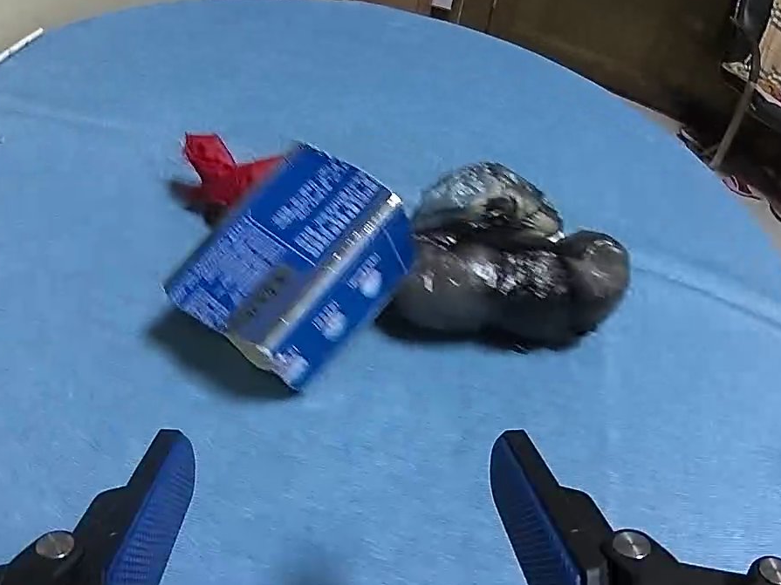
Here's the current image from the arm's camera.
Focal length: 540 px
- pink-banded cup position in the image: no pink-banded cup in this image
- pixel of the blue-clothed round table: x=428, y=445
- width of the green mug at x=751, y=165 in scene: green mug not found
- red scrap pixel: x=222, y=170
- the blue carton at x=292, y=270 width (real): 9.0 centimetres
